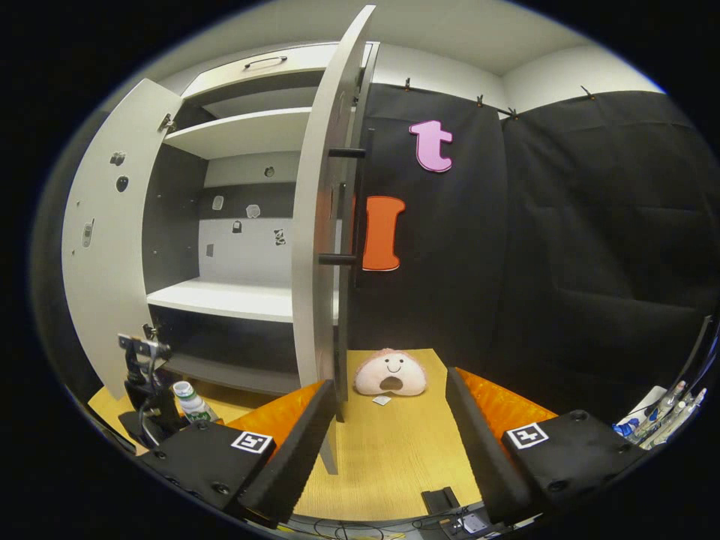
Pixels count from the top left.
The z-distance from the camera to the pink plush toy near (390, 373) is 0.627 metres.
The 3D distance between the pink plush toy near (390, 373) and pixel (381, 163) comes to 0.873 metres.
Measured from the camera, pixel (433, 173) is 0.897 metres away.
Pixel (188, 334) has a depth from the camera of 0.625 metres.
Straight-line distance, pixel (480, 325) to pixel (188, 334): 1.186 metres.
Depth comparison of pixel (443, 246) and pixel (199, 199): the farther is pixel (443, 246).
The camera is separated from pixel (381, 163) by 0.886 metres.
